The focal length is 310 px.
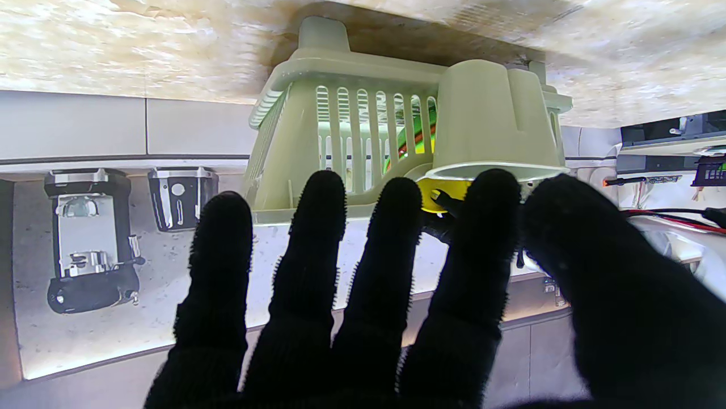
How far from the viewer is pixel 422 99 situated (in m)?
0.329

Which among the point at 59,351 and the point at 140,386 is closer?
the point at 59,351

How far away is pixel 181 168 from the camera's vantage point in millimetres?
559

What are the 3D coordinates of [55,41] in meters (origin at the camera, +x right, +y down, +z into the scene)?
(-0.310, -0.170, 0.320)

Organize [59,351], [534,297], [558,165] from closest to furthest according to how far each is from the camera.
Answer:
1. [558,165]
2. [59,351]
3. [534,297]

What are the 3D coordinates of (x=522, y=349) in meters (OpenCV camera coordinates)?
(0.515, 0.434, 0.916)

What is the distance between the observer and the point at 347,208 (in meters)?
0.280

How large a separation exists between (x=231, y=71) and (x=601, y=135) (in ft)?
3.509

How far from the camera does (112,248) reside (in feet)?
1.585

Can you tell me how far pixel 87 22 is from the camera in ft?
0.949

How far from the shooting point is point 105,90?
18.68 inches

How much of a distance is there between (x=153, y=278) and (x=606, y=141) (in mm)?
1249

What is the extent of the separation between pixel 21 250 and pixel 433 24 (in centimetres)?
62.0

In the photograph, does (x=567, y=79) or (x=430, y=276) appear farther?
(x=430, y=276)

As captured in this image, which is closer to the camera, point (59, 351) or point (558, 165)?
point (558, 165)

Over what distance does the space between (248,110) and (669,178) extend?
1313 millimetres

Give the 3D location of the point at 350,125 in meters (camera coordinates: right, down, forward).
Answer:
(0.001, -0.075, 0.300)

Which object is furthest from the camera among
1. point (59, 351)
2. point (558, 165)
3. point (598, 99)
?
point (598, 99)

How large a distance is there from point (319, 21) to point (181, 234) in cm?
42.0

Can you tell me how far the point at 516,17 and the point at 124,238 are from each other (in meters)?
0.610

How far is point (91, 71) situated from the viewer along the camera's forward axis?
0.401 m

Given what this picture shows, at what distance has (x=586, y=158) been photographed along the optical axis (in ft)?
3.015

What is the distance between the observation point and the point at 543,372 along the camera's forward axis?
0.962 meters
